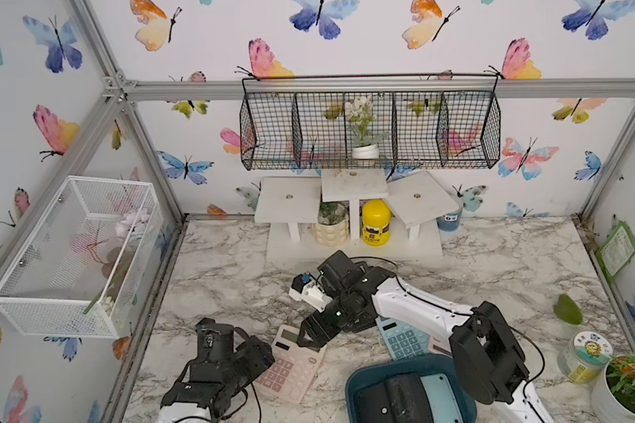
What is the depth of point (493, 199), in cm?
120.2
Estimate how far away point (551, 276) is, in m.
1.105
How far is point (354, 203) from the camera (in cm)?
106.7
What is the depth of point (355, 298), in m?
0.764
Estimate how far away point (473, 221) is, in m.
1.230
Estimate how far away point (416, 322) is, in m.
0.688
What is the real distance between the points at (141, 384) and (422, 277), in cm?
69.2
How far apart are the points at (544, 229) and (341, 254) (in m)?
0.672
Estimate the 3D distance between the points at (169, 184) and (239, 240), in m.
0.243
